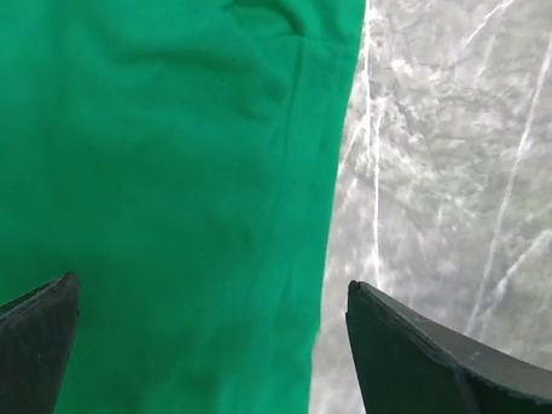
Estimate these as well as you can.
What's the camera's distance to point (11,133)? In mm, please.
Around 174 mm
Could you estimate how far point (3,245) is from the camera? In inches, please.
Around 6.8 in
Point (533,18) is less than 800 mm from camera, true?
Yes
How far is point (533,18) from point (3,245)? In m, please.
Around 0.406 m
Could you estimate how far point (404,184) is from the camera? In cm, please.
Around 31.9 cm
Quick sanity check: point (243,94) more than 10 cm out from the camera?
Yes
